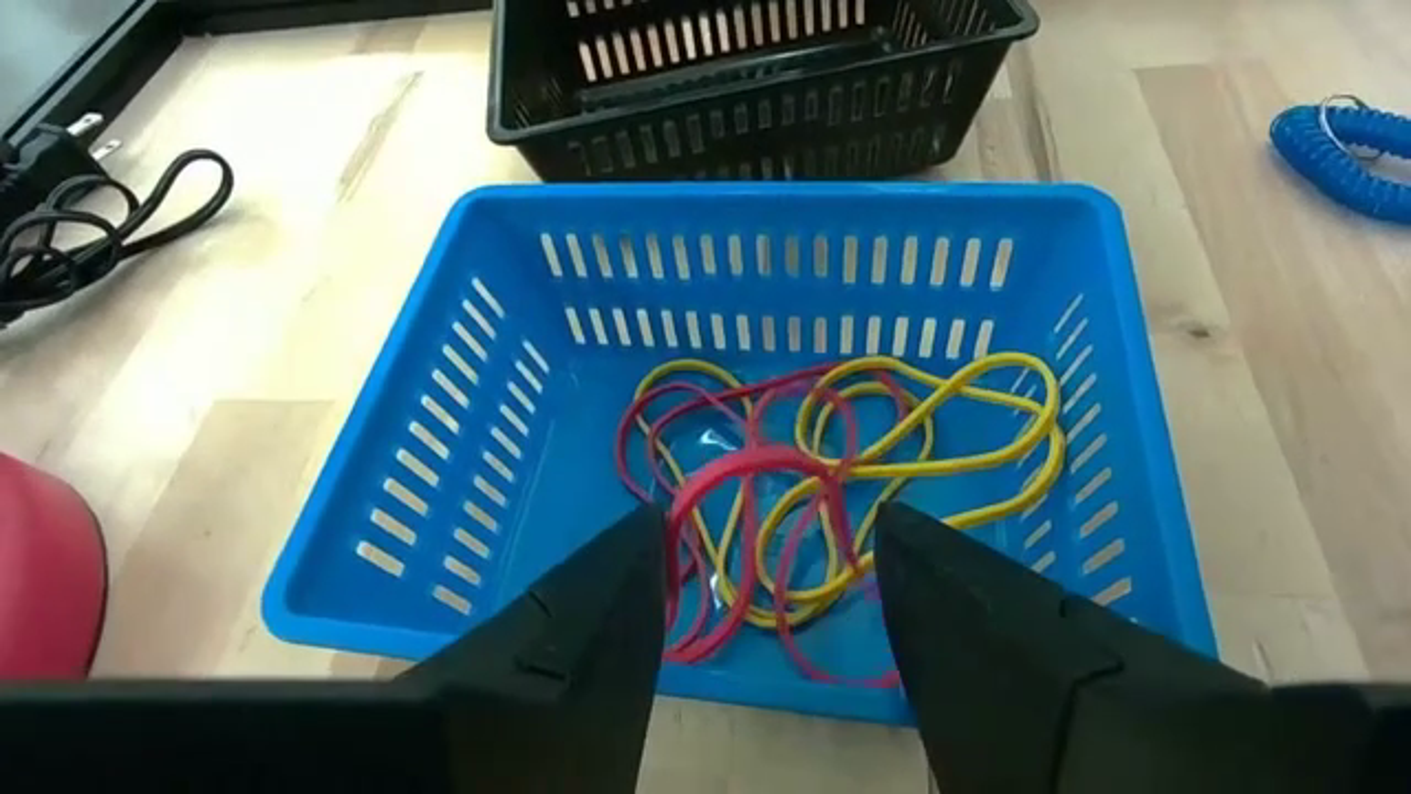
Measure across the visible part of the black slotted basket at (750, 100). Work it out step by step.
Actual span ≈ 14.7 cm
Edges: (490, 90), (988, 90)
Span in the image = 988 − 490 = 498 px
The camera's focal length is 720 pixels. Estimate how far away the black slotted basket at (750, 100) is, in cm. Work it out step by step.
Distance = focal length × actual span ÷ span in the image = 720 × 14.7 ÷ 498 = 21.3 cm
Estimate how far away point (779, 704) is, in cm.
10.2
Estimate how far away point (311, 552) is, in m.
0.13
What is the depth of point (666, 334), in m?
0.20
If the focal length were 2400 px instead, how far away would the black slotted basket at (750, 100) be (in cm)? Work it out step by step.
Distance = focal length × actual span ÷ span in the image = 2400 × 14.7 ÷ 498 = 70.8 cm
